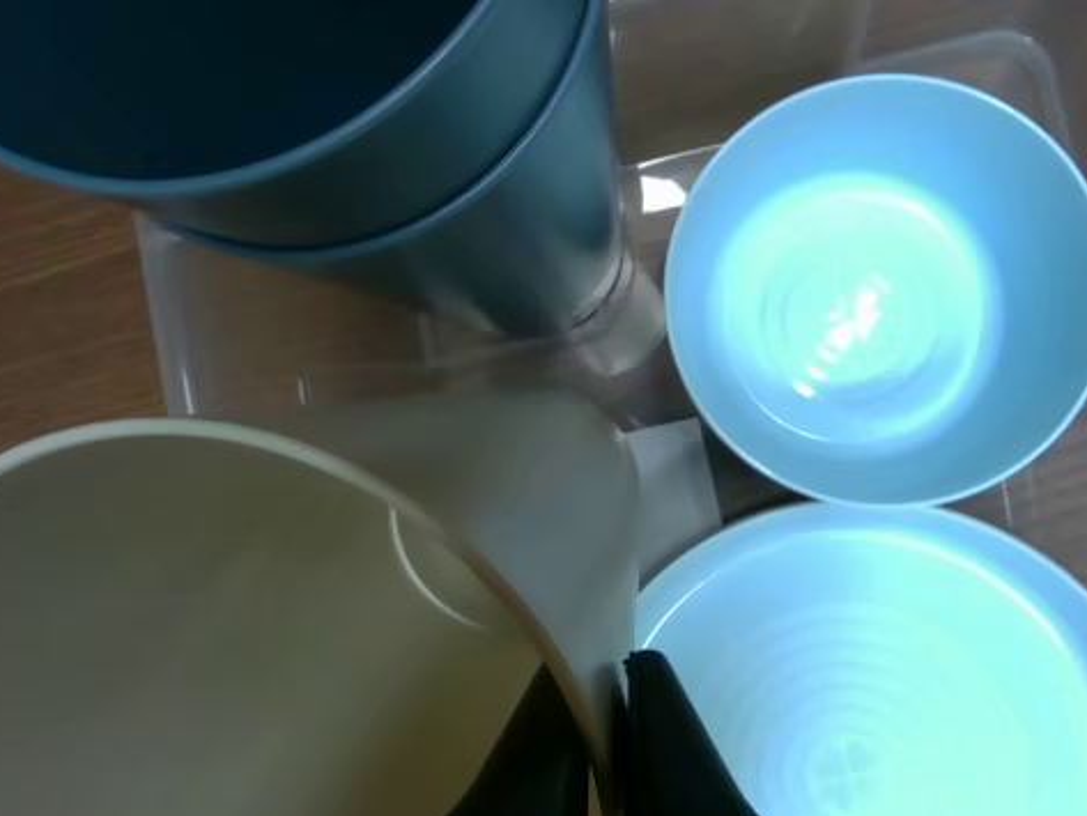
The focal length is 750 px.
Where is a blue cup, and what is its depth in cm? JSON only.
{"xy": [892, 263], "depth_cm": 24.4}
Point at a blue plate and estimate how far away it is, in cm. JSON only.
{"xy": [918, 681], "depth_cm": 25.0}
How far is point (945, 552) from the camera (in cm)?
24.3
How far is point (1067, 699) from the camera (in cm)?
24.2
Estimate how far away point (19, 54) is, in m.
0.102
